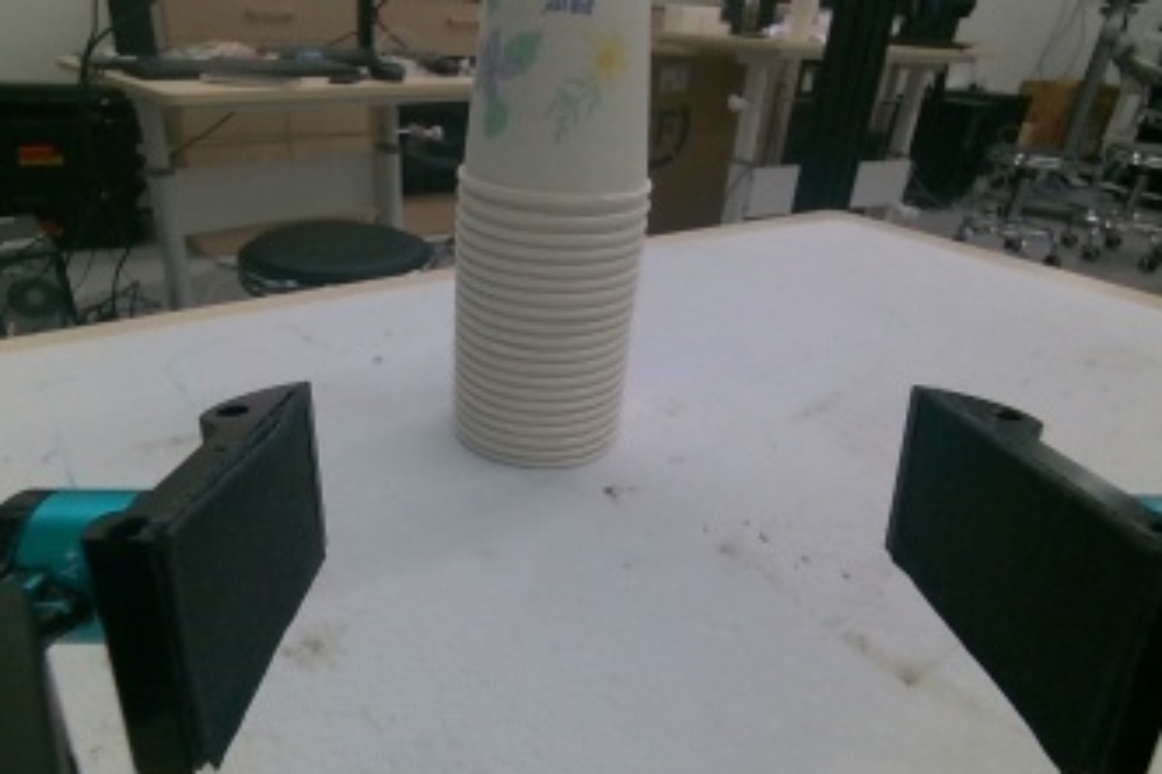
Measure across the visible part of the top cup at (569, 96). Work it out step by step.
Real span: about 5.8 cm
Endpoints: (474, 96), (645, 96)
Span in pixels = 645 - 474 = 171 px
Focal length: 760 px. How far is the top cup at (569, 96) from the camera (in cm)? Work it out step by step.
Depth = focal length * real span / span in pixels = 760 * 5.8 / 171 = 25.8 cm
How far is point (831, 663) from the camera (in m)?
0.223
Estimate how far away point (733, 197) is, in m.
2.355
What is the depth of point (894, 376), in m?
0.405
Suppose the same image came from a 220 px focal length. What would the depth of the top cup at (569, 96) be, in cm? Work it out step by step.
Depth = focal length * real span / span in pixels = 220 * 5.8 / 171 = 7.5 cm
